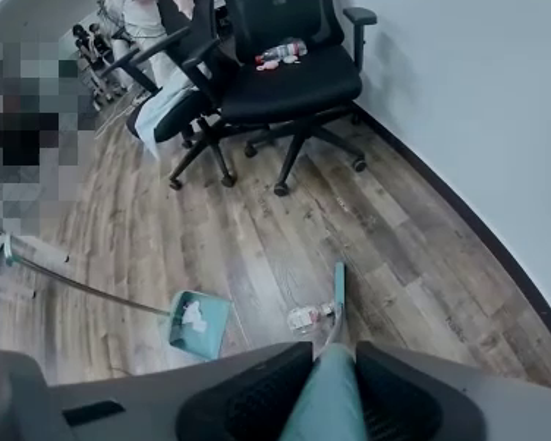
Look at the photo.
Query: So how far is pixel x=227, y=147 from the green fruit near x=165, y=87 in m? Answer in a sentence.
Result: I can't answer that: there isn't a green fruit in the photo.
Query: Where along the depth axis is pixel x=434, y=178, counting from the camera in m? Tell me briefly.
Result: 0.774 m, roughly.
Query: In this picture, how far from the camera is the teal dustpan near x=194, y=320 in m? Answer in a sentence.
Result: That's 0.882 m.
